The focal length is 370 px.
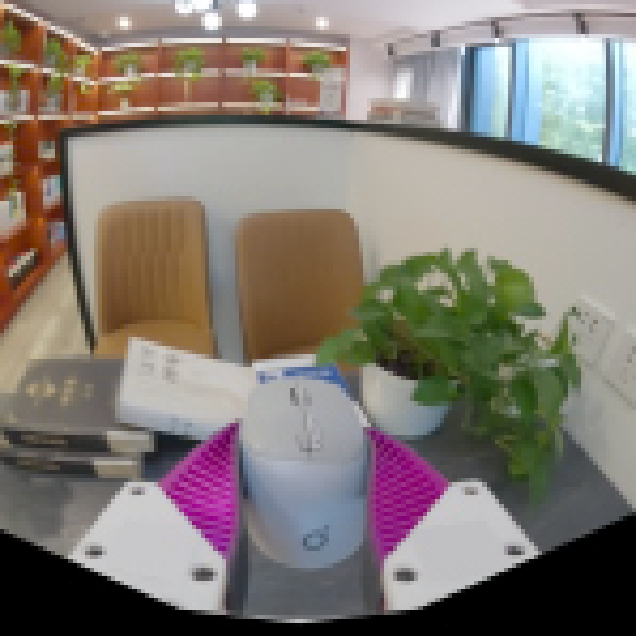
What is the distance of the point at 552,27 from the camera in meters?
1.586

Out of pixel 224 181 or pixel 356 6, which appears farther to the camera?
pixel 356 6

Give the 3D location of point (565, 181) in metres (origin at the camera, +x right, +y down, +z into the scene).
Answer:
(0.429, -0.220, 0.501)

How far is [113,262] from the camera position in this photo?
1.151 meters

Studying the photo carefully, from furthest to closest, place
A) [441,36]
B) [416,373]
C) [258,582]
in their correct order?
1. [441,36]
2. [416,373]
3. [258,582]

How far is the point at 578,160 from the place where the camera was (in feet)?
1.478

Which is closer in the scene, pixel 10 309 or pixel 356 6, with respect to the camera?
pixel 10 309

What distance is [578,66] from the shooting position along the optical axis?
1814 millimetres

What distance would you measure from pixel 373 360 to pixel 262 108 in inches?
173.84

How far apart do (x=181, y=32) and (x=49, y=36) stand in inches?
73.10

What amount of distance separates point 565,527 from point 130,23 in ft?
15.607

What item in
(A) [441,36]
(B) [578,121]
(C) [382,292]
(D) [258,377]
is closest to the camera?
(C) [382,292]

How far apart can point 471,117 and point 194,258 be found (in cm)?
334.9

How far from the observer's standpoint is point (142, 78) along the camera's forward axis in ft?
11.146

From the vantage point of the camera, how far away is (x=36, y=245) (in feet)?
8.160

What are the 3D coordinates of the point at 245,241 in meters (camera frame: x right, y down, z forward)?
(-0.204, -0.215, 1.023)

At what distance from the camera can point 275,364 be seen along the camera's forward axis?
0.628 meters

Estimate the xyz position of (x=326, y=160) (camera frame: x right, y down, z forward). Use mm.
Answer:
(38, -611, 1363)

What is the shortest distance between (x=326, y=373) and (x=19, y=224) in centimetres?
294.4

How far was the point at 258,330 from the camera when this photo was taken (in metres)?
1.077

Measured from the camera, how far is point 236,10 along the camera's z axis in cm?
275.9

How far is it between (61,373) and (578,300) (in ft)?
2.756
